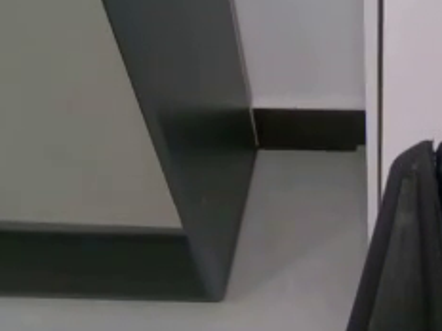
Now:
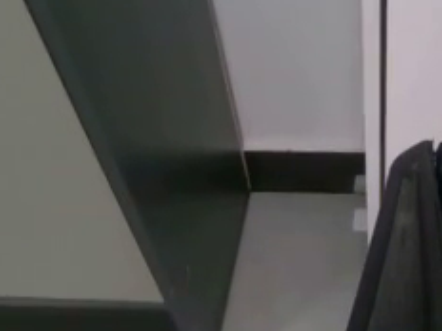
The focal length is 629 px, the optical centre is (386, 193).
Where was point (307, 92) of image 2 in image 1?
[311, 50]
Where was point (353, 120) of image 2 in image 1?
[353, 79]
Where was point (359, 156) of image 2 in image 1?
[359, 115]
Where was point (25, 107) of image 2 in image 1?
[71, 31]
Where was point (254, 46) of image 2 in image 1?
[263, 5]
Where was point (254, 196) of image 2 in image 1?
[261, 153]
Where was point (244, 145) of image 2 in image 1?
[253, 103]
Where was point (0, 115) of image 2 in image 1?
[49, 38]
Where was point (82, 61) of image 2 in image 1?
out of view
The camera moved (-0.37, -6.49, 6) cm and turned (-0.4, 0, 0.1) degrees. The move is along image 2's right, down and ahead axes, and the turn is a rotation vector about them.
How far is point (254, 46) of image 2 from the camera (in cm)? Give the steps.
Match in image 1: (263, 5)
Lens distortion: small
Corrected for the turn = (263, 5) rotated by (0.4, 0, -0.1) degrees = (262, 0)
Shift in y = 0 - 46 = -46 px
Pixels from centre = 0 - 193 = -193 px
Depth = (focal length · move down - pixels from centre · move ahead) / shift = (629 · (-6.49) - (-193) · 6) / (-46) = (-4082.21 - (-1158)) / (-46) = -2924.21 / (-46) = 63.6 cm
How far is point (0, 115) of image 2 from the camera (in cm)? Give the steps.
Match in image 1: (49, 38)
Lens distortion: small
Corrected for the turn = (49, 38) rotated by (0.4, 0, -0.1) degrees = (48, 34)
Shift in y = 34 - 115 = -81 px
Pixels from centre = 34 - 193 = -159 px
Depth = (focal length · move down - pixels from centre · move ahead) / shift = (629 · (-6.49) - (-159) · 6) / (-81) = (-4082.21 - (-954)) / (-81) = -3128.21 / (-81) = 38.6 cm
